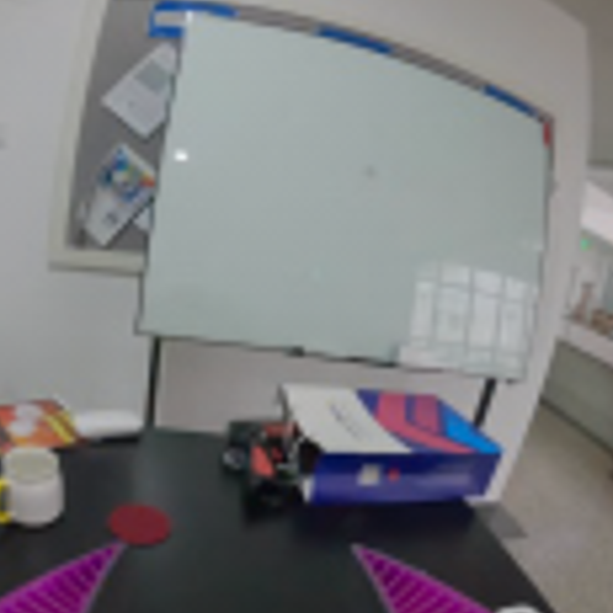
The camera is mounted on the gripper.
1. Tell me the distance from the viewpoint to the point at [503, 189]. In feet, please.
4.4 ft
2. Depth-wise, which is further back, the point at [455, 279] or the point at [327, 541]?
The point at [455, 279]
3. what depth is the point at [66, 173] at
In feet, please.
4.4 ft
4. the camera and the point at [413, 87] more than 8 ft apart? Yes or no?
No
